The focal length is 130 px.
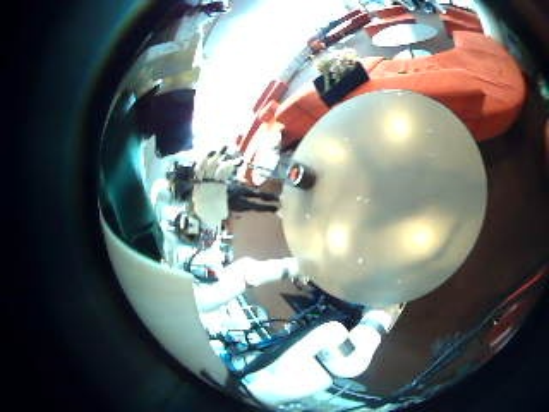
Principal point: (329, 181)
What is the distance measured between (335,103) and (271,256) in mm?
2415

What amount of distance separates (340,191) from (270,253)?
2.23m

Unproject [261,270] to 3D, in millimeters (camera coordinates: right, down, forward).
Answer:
(-284, 369, 426)

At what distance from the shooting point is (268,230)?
2.18m

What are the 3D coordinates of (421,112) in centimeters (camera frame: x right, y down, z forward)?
(32.4, -24.5, 36.1)

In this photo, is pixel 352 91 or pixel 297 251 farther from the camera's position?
pixel 352 91

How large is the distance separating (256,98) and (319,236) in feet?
18.76

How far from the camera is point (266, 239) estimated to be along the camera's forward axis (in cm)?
215.0

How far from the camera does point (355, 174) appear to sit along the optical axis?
477 millimetres

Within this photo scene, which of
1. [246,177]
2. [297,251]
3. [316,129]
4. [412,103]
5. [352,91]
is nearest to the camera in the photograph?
[412,103]

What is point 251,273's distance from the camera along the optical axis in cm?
39.3

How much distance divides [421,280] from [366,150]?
0.47 metres

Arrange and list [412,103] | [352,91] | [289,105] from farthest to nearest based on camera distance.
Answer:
[289,105], [352,91], [412,103]

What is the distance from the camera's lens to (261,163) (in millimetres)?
455

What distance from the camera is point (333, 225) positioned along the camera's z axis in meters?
0.48

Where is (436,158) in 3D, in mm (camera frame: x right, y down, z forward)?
(319, -68, 311)

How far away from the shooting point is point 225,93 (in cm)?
307.7

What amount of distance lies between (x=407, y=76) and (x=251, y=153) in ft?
9.15

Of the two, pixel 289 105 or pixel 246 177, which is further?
pixel 246 177

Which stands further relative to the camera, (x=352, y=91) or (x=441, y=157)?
(x=352, y=91)

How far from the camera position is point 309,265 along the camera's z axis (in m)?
0.50

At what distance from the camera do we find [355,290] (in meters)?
0.35

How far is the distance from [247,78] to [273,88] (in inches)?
50.73
